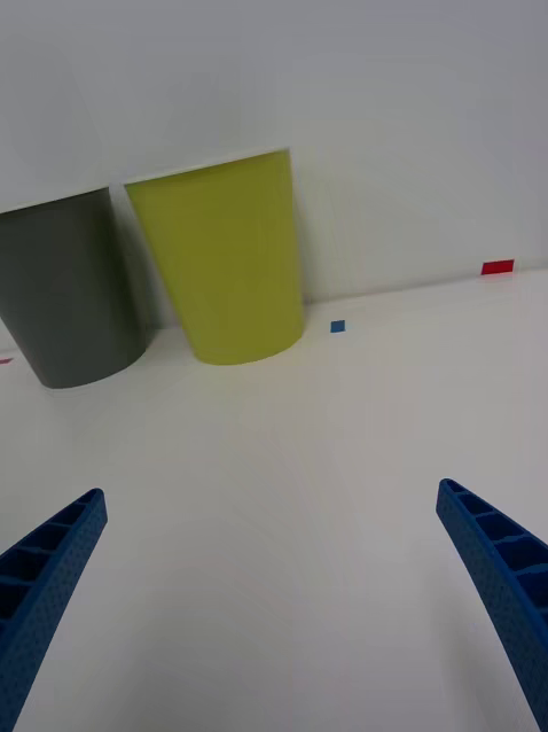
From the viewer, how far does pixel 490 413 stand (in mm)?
379

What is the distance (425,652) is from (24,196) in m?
0.726

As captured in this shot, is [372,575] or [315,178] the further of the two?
[315,178]

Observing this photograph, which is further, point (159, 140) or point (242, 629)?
point (159, 140)

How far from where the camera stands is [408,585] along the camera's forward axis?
0.845 feet

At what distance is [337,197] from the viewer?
2.025 feet

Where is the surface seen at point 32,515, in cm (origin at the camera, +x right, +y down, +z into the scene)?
(-20.4, 12.7, 37.6)

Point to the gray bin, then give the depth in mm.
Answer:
[68,298], 538 mm

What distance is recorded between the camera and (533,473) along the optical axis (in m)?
0.313

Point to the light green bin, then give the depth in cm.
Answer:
(228, 264), 49.0 cm

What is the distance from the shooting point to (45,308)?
53.3 centimetres

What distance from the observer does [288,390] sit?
1.573 feet

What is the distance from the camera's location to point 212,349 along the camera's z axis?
55.5 cm

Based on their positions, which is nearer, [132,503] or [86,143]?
[132,503]

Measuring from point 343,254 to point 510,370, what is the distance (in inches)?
12.13

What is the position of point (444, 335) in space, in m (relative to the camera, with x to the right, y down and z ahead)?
(0.197, -0.035, 0.520)

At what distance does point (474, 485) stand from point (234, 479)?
18.1 cm

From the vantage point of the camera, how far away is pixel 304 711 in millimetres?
211

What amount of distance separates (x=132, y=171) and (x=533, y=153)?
21.02 inches
